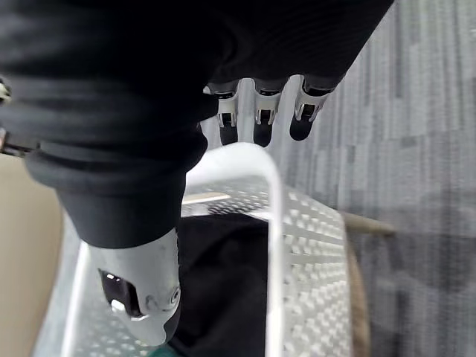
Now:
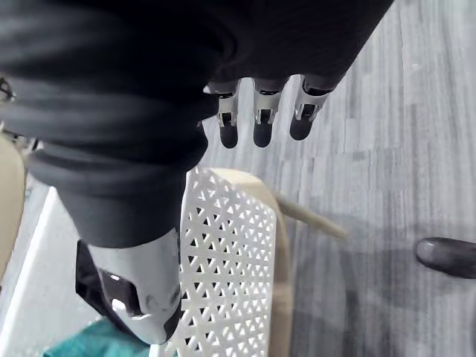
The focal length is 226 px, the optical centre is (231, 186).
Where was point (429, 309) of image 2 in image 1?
out of view
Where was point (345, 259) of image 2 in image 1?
[395, 256]
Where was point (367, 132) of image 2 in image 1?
[418, 113]
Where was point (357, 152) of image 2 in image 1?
[406, 137]
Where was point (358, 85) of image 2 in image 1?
[404, 57]
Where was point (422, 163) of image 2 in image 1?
out of view
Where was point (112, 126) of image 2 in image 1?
on the gripper
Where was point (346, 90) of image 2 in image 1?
[390, 64]
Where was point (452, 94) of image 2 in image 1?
out of view
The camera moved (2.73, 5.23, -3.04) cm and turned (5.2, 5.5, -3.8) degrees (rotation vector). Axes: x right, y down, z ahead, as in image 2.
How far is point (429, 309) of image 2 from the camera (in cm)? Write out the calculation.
Match in image 1: out of view, so can't triangulate
Depth ≈ 43.4 cm
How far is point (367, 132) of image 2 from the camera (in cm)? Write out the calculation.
Match in image 1: (418, 113)
Lens distortion: small
With the camera's turn undone = (418, 113) rotated by (-5.2, -5.5, 3.8) degrees = (384, 150)
Parallax in y = 150 − 132 = 18 px
Pixels from centre = 150 − 186 = -36 px
Depth = (focal length × move down − pixels from centre × move ahead) ÷ parallax = (226 × 5.23 − (-36) × (-3.04)) ÷ 18 = (1181.98 − 109.44) ÷ 18 = 1072.54 ÷ 18 = 59.6 cm
